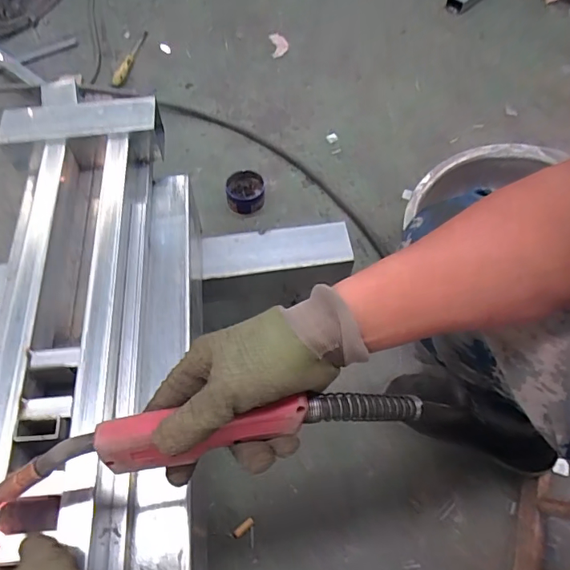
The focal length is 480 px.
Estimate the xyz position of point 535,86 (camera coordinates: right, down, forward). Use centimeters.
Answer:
(58.0, -46.3, 120.3)

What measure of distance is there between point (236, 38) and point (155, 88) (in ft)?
0.939

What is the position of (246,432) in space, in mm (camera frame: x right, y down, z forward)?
(-29, 106, 334)

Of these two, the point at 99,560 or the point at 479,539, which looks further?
the point at 479,539

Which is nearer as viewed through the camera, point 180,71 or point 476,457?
point 476,457

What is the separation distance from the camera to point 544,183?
14.02 inches

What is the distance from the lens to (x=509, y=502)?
0.722 metres

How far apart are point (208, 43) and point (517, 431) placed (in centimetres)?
113.6

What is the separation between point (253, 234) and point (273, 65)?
676 millimetres

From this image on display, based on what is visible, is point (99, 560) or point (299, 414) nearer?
point (299, 414)

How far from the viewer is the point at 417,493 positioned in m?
0.729

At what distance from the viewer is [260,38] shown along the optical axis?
1311 mm

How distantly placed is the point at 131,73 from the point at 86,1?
0.980 ft

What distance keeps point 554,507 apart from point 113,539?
608 mm

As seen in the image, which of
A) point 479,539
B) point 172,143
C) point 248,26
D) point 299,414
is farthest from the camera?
point 248,26

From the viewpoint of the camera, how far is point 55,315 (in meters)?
0.509

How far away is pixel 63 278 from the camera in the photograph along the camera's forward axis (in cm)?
53.4

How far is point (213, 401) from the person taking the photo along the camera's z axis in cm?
30.3

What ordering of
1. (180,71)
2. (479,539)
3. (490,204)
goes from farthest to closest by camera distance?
(180,71)
(479,539)
(490,204)

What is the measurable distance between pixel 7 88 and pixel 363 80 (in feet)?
2.705

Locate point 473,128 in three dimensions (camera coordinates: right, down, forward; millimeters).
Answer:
(417, -347, 1134)

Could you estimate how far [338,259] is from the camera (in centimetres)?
75.9

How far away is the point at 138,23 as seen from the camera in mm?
1265
